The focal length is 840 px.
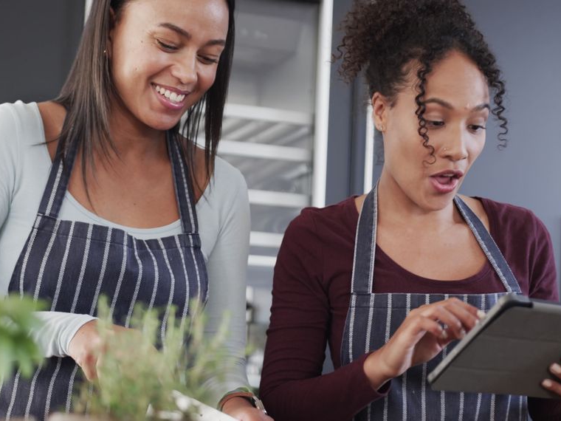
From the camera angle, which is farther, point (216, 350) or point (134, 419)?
point (216, 350)

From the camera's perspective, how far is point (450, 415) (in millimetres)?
1494

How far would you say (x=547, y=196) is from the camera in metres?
3.09

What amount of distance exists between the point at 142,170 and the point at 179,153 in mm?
96

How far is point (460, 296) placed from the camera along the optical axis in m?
1.56

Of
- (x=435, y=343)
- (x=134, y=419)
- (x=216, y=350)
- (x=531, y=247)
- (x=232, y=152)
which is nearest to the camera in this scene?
(x=134, y=419)

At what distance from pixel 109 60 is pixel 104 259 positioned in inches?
14.4

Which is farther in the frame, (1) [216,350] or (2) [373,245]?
(2) [373,245]

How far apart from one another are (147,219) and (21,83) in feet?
4.12

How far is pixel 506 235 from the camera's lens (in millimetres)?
1660

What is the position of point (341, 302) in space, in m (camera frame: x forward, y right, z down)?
(1.59, 0.11, 0.17)

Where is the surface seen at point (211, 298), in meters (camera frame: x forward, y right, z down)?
(1.58, -0.13, 0.17)

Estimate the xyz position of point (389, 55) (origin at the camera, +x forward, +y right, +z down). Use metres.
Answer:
(1.68, 0.22, -0.31)

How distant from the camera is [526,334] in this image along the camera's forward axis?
1.21 meters

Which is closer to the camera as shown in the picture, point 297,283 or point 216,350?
point 216,350

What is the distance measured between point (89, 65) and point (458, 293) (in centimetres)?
79

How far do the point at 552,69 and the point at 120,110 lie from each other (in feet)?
6.84

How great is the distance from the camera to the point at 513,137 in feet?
10.1

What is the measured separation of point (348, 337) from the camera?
1.56m

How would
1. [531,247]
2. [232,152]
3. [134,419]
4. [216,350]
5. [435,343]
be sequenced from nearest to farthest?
[134,419] → [216,350] → [435,343] → [531,247] → [232,152]

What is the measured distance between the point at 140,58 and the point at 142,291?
404 mm

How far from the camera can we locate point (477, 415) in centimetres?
150

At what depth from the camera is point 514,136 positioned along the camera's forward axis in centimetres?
308
